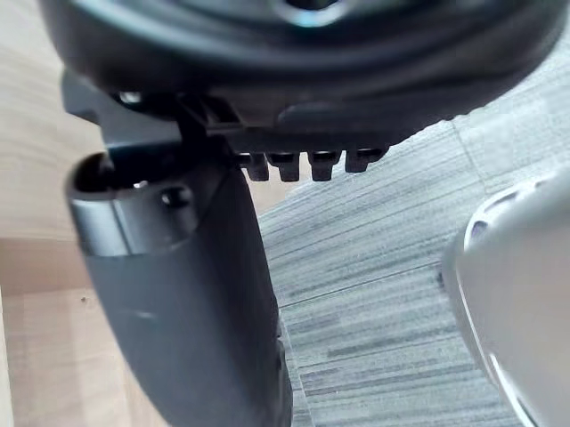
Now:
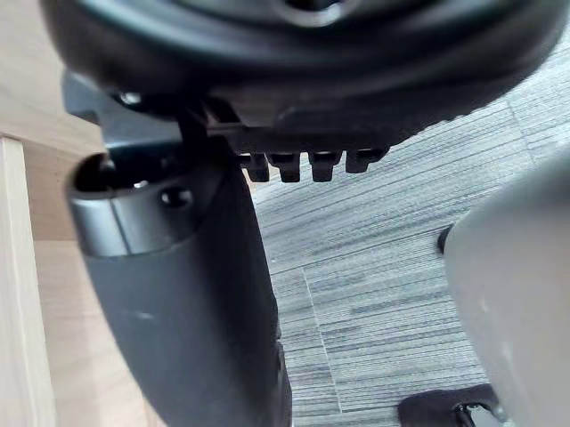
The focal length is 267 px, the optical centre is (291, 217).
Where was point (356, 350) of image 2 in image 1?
[334, 394]
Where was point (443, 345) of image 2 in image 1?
[415, 390]
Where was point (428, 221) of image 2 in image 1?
[396, 265]
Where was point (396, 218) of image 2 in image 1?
[366, 260]
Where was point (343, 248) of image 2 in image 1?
[317, 290]
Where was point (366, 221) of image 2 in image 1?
[337, 264]
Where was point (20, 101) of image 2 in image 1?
out of view
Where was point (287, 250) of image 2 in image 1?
hidden
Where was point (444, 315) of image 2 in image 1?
[416, 358]
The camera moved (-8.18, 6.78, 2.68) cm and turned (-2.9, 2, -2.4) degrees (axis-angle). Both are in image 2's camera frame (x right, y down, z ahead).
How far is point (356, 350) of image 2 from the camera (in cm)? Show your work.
Match in image 1: (334, 394)
Lens distortion: small
With the camera's turn undone = (334, 394) rotated by (2.9, -2, 2.4) degrees = (316, 376)
Shift in x = 316 - 356 = -40 px
Pixels from centre = 316 - 291 = 25 px
Depth = (focal length * move right - pixels from centre * move ahead) / shift = (267 * (-8.18) - 25 * 2.68) / (-40) = (-2184.06 - 67) / (-40) = -2251.06 / (-40) = 56.3 cm
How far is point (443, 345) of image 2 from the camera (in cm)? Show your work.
Match in image 1: (415, 390)
Lens distortion: small
With the camera's turn undone = (415, 390) rotated by (2.9, -2, 2.4) degrees = (394, 374)
Shift in x = 394 - 443 = -49 px
Pixels from centre = 394 - 291 = 103 px
Depth = (focal length * move right - pixels from centre * move ahead) / shift = (267 * (-8.18) - 103 * 2.68) / (-49) = (-2184.06 - 276.04) / (-49) = -2460.1 / (-49) = 50.2 cm
